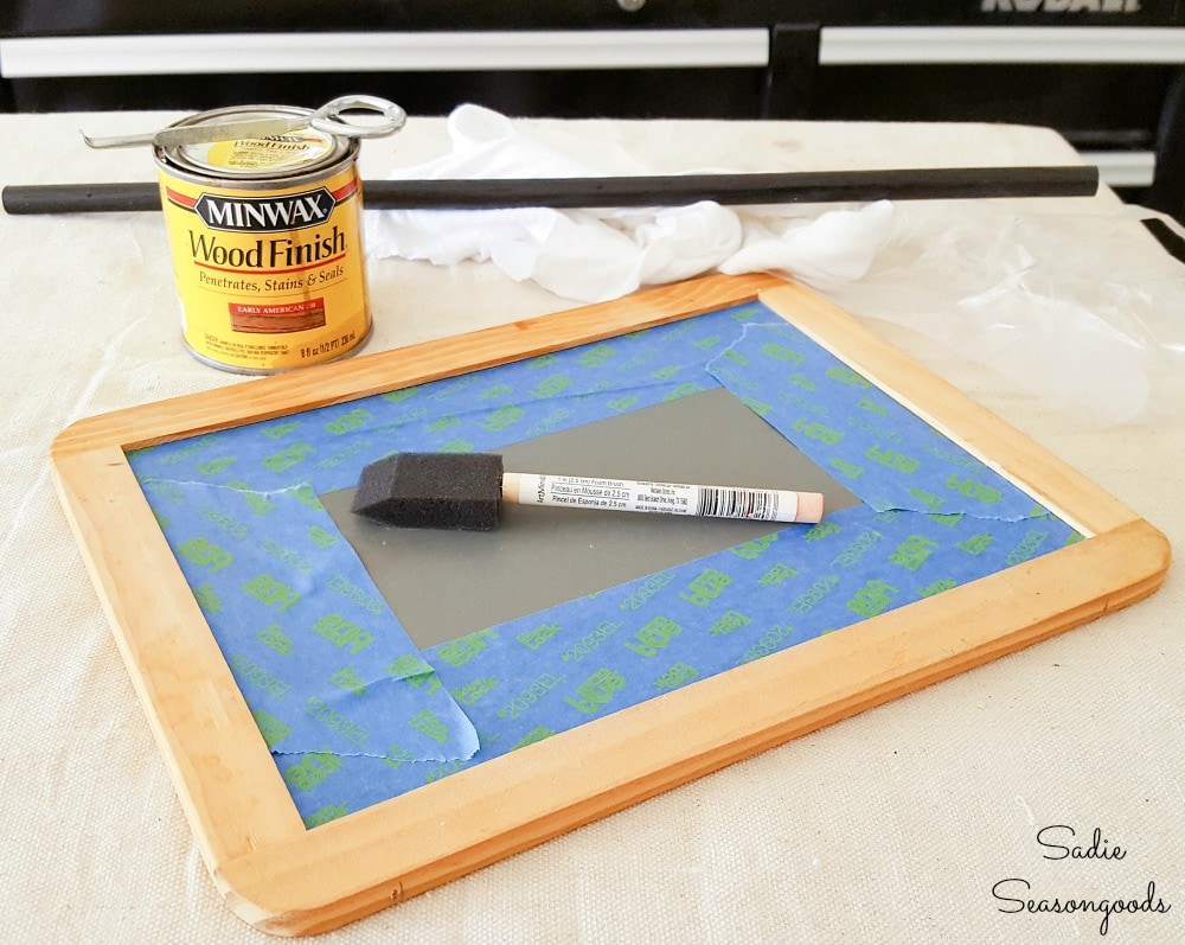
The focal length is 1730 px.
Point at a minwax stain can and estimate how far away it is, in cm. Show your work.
Location: (266, 243)
Edge pixels: (242, 108), (287, 369)
Span in pixels = √((287 − 242)² + (369 − 108)²) = 265 px
True span ≈ 9.3 cm
Depth = focal length × true span ÷ span in pixels = 1730 × 9.3 ÷ 265 = 60.7 cm
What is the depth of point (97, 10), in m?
0.966
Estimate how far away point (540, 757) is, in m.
0.486
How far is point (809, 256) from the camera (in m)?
0.694
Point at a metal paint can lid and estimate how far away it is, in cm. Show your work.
Location: (257, 148)
Edge pixels: (155, 151), (357, 146)
Span in pixels = √((357 − 155)² + (151 − 146)²) = 202 px
True span ≈ 7.0 cm
Depth = focal length × true span ÷ span in pixels = 1730 × 7.0 ÷ 202 = 60.0 cm
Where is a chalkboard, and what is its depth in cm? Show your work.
Location: (591, 650)
Edge pixels: (127, 658), (1114, 500)
Span in pixels = √((1114 − 127)² + (658 − 500)²) = 1000 px
True span ≈ 31.0 cm
Depth = focal length × true span ÷ span in pixels = 1730 × 31.0 ÷ 1000 = 53.6 cm
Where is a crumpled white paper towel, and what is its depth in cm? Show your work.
Location: (612, 232)
Edge pixels: (370, 215), (875, 254)
Span in pixels = √((875 − 370)² + (254 − 215)²) = 507 px
True span ≈ 20.9 cm
Depth = focal length × true span ÷ span in pixels = 1730 × 20.9 ÷ 507 = 71.3 cm
